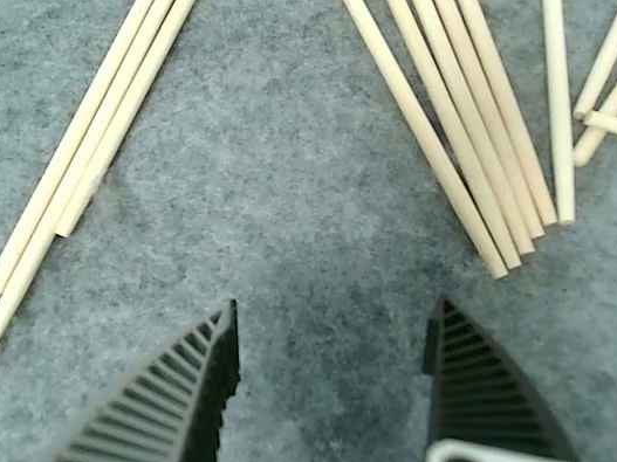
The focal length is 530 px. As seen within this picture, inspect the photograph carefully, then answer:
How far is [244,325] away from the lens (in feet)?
0.49

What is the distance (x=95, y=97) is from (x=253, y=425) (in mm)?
108

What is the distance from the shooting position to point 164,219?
0.16 metres

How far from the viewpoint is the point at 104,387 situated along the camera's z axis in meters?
0.15

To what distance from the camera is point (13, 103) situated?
0.541 ft

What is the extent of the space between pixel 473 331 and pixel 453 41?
0.325ft

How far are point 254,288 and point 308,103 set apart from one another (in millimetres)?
59

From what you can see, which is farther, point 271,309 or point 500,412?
point 271,309

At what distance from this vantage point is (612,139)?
0.16 m

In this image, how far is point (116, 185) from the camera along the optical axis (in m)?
0.16

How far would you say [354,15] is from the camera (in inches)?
6.58

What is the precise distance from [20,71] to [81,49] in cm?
2.1

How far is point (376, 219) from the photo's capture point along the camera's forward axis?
0.16 meters

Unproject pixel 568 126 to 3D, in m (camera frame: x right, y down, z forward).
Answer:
(0.075, -0.030, 0.158)

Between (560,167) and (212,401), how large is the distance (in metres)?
0.12

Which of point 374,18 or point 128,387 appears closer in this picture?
point 128,387

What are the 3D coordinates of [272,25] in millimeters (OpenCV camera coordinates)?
(-12, -66, 169)

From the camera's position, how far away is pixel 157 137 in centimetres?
16.2

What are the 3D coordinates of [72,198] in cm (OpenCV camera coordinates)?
(-7.1, -1.0, 15.6)

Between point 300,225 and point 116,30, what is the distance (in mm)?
89

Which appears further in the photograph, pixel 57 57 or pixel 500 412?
pixel 57 57
